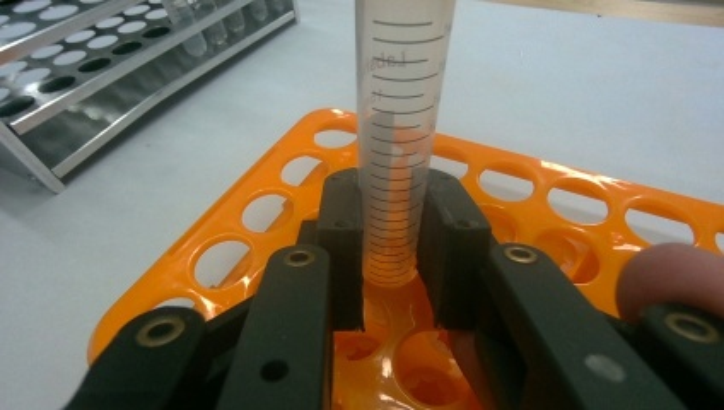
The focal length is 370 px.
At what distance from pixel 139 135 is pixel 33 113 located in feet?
0.190

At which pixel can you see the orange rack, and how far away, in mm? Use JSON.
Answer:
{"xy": [256, 212], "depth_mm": 187}

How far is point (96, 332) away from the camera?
0.094 meters

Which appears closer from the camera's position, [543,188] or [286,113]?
[543,188]

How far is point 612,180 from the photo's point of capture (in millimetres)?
122

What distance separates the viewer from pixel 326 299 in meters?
0.062

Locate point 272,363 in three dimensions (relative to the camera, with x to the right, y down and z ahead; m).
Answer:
(-0.012, 0.022, 0.050)

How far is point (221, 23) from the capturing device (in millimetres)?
273

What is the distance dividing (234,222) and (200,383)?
6.8 centimetres

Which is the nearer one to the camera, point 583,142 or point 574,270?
point 574,270

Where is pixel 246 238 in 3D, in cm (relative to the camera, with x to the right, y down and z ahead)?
(-3.6, 1.1, 11.6)

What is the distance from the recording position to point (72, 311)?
0.158m

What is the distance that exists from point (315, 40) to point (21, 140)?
0.213m

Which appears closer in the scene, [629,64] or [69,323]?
[69,323]

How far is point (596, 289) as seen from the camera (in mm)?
88

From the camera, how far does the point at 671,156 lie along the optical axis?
19.4cm

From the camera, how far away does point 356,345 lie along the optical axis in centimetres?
8.9

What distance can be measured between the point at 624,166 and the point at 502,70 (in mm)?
110
